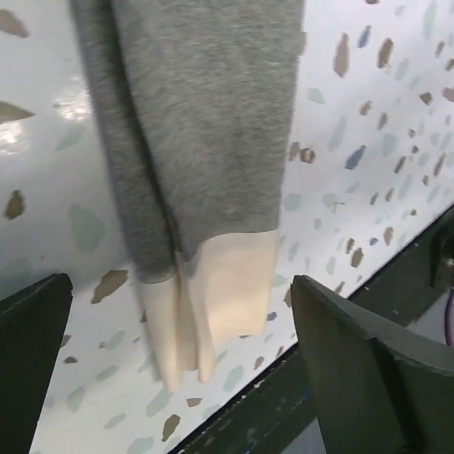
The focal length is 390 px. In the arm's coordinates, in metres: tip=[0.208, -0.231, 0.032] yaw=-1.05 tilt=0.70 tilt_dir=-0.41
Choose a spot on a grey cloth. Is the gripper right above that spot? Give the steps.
Grey cloth: at (190, 54)
Where the gripper would land: (153, 258)
Error right in the picture ≈ 0.015 m
Error up in the picture ≈ 0.079 m
Picture right, in the arm's axes = (cos(yaw), sin(yaw)) = (cos(-1.05), sin(-1.05)) = (0.498, -0.867)
Picture up, in the arm's axes = (-sin(yaw), cos(yaw)) = (0.867, 0.498)
Move = error right · picture right + error up · picture up = 0.015 · (0.498, -0.867) + 0.079 · (0.867, 0.498) = (0.076, 0.026) m
New position = tip + move = (0.208, -0.231) + (0.076, 0.026) = (0.284, -0.205) m
Distance to move = √(0.076² + 0.026²) = 0.080 m
Lined up (within 0.02 m)? 0.080 ≥ 0.02, so no
